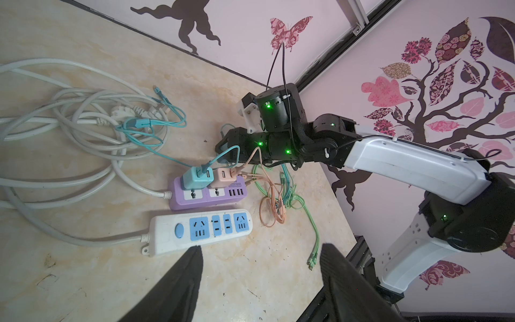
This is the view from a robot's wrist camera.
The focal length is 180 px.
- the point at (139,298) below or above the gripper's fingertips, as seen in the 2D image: below
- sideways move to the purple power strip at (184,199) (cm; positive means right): -12.8
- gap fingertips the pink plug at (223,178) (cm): 24.3
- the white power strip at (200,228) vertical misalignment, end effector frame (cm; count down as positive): 15.8
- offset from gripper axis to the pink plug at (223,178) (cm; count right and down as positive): [-6.4, 9.8]
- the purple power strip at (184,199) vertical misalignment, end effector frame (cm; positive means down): 11.8
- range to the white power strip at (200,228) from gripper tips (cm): 24.7
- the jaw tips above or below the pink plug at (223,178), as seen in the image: below
